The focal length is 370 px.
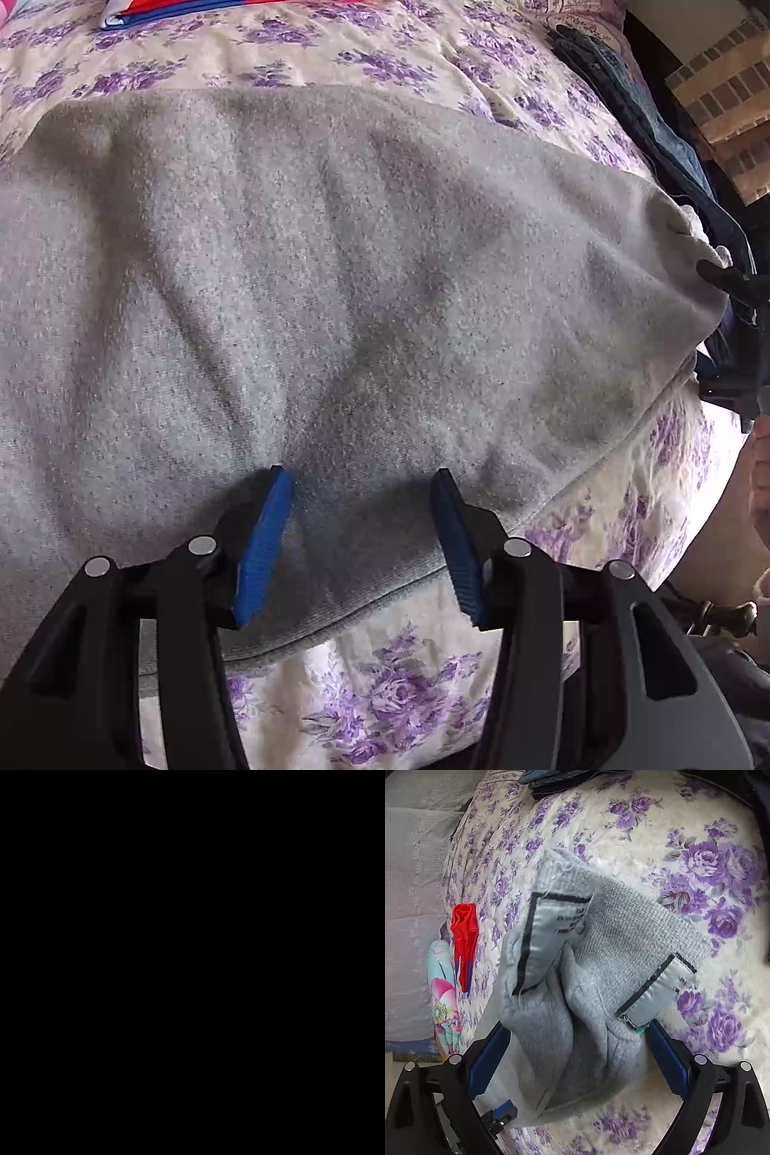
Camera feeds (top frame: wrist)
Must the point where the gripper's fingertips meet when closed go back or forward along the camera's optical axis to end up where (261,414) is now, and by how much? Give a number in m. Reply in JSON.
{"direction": "back", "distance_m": 0.022}

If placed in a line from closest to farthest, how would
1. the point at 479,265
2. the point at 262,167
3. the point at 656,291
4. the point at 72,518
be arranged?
the point at 72,518
the point at 262,167
the point at 479,265
the point at 656,291

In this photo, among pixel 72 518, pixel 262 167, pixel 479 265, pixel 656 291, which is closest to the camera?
pixel 72 518

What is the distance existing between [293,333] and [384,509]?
0.213 feet

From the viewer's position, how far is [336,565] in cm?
10.8

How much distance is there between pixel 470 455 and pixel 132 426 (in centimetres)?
11.4

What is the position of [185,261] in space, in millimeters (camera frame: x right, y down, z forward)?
(-60, -38, 94)

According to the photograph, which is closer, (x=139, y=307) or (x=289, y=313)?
(x=139, y=307)

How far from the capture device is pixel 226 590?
0.06 metres

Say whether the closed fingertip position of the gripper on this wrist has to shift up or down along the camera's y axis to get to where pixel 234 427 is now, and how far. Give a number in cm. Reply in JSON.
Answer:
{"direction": "up", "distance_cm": 2.3}

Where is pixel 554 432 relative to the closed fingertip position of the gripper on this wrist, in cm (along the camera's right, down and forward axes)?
(8.1, -1.7, 1.2)

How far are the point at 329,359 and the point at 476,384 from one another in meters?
0.05

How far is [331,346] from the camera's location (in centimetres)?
11.8

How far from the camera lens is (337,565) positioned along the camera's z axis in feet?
0.35

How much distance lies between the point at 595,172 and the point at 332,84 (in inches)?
6.68

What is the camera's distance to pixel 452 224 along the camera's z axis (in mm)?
132

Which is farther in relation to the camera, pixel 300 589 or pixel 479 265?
pixel 479 265

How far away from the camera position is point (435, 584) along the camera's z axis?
4.82 inches

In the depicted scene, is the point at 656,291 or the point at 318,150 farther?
the point at 656,291

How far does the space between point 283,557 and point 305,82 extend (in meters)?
0.22

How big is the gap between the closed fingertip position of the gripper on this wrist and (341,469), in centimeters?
1.8

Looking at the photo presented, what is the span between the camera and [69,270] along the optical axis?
0.279ft

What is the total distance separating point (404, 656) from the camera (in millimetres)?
115

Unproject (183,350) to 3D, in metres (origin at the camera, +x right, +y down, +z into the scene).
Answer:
(-0.060, -0.011, 0.096)

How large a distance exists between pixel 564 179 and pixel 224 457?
0.22 m

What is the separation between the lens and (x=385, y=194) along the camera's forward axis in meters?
0.12

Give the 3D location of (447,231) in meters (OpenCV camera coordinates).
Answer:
(0.025, -0.060, 0.132)
